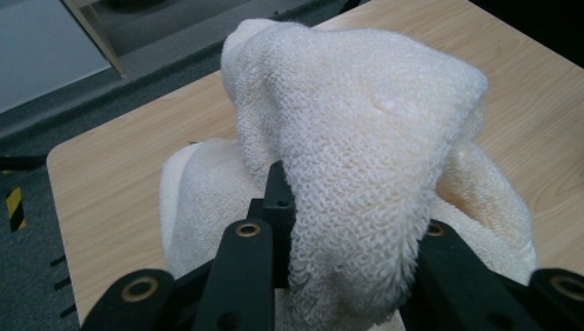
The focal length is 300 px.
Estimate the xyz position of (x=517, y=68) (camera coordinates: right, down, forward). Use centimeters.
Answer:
(37.1, -16.1, 48.9)

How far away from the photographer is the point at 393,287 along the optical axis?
0.067 metres

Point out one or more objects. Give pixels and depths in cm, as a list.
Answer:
- cream terry towel [358,151]: 7.6 cm
- yellow-and-black striped marker [14,207]: 107.4 cm
- pale wood worktop [103,186]: 42.5 cm

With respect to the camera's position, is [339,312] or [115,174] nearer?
[339,312]

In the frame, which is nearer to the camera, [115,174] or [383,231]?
[383,231]

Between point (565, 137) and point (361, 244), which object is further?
point (565, 137)

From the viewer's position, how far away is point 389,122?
0.078 m

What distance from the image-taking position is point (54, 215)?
1.046m

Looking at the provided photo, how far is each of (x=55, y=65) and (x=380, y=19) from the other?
1317mm

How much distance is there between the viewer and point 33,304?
909 mm

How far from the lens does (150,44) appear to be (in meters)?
1.492

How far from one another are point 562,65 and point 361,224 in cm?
62.2

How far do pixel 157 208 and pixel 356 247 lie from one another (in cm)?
39.0

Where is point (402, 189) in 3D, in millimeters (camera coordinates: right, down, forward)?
(26, 6, 71)

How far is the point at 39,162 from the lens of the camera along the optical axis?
1.137 metres

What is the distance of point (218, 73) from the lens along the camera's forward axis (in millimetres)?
522

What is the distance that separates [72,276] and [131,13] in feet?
5.613

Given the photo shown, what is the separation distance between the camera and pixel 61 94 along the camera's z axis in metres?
1.299
